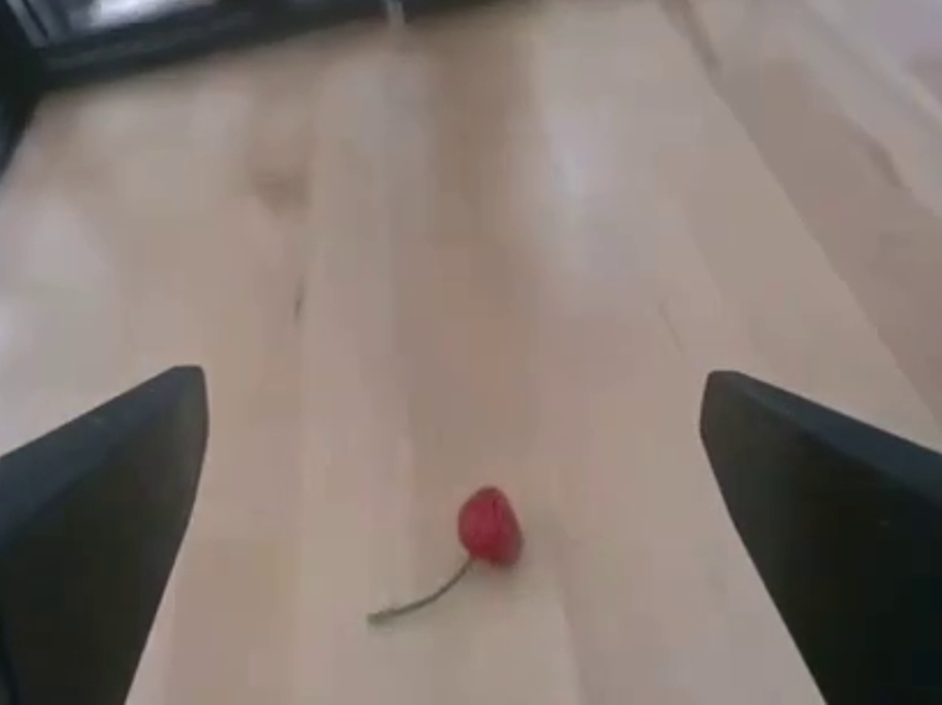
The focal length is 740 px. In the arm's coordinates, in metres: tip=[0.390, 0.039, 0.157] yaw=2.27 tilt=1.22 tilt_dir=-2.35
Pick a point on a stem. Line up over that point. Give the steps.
Stem: at (388, 613)
Going straight down, the gripper lands: below the picture
Gap right in the picture ~ -0.053 m
Gap up in the picture ~ 0.047 m
Picture right, in the arm's axes = (cos(yaw), sin(yaw)) = (cos(2.27), sin(2.27)) = (-0.644, 0.765)
Picture up, in the arm's axes = (-sin(yaw), cos(yaw)) = (-0.765, -0.644)
Move = gap right * picture right + gap up * picture up = -0.053 * (-0.644, 0.765) + 0.047 * (-0.765, -0.644) = (-0.002, -0.071) m
Target = tip + move = (0.390, 0.039) + (-0.002, -0.071) = (0.388, -0.032) m
Length of the move = sqrt((-0.002)**2 + (-0.071)**2) = 0.071 m
Already lined up (within 0.02 m)? 0.071 >= 0.02, so no
